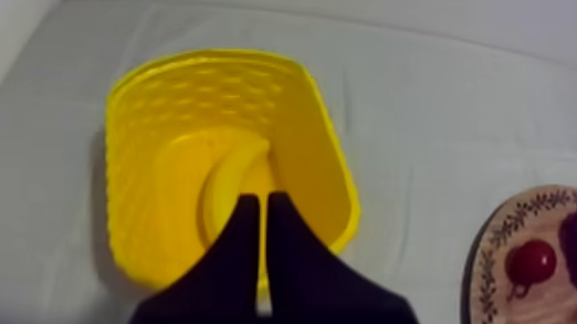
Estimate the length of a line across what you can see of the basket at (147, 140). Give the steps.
True size ≈ 19.9 cm
Opposite edges: (106, 174), (348, 171)
Apparent size = sqrt((348 - 106)^2 + (174 - 171)^2) = 242 px
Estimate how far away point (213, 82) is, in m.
0.438
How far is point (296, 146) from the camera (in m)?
0.419
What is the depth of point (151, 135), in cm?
44.9
